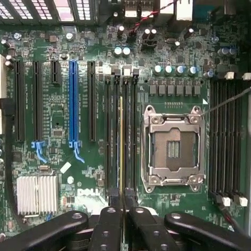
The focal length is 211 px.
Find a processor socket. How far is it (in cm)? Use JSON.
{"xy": [174, 146], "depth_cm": 24.6}
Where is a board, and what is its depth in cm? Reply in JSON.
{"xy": [57, 134], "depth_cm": 24.2}
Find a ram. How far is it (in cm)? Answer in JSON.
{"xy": [121, 143], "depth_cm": 24.4}
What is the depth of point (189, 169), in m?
0.246
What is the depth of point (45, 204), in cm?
23.9
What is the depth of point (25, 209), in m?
0.238
